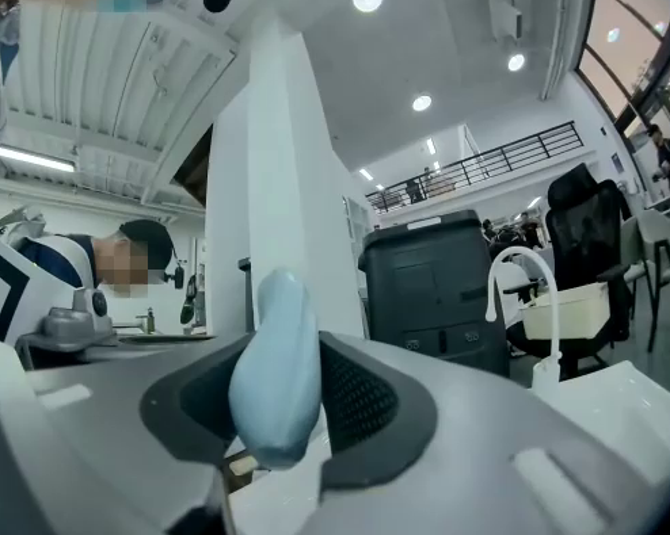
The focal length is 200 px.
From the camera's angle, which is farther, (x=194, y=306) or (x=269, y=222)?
(x=194, y=306)

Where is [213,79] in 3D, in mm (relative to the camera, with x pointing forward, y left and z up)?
(875, 785, 1264)

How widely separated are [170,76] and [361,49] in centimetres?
344.1

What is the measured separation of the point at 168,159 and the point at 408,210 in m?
4.514

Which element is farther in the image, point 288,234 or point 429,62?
point 429,62

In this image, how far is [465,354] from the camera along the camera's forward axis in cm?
69.0

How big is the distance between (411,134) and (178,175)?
5.518 m

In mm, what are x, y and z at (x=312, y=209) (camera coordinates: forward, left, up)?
(487, 53, 143)

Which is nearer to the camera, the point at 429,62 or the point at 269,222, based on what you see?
the point at 269,222

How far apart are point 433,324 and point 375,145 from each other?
18.551ft

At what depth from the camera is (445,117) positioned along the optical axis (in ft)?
13.543

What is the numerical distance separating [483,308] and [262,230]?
78.6cm

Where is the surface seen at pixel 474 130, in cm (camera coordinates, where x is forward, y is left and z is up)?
(395.9, -353.6, 311.7)

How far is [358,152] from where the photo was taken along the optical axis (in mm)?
5242

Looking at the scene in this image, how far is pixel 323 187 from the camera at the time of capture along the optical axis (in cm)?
55.5

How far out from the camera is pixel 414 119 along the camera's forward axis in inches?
167.53

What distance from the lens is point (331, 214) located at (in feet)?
1.861

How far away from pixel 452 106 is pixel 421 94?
954 millimetres

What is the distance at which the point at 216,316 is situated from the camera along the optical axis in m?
1.059

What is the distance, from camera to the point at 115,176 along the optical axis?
65.63 inches

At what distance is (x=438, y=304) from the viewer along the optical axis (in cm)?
73.6

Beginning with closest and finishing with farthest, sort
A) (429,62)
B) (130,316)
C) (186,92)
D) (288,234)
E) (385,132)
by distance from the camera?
1. (288,234)
2. (186,92)
3. (130,316)
4. (429,62)
5. (385,132)

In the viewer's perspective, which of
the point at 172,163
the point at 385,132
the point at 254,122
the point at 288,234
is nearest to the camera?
the point at 288,234
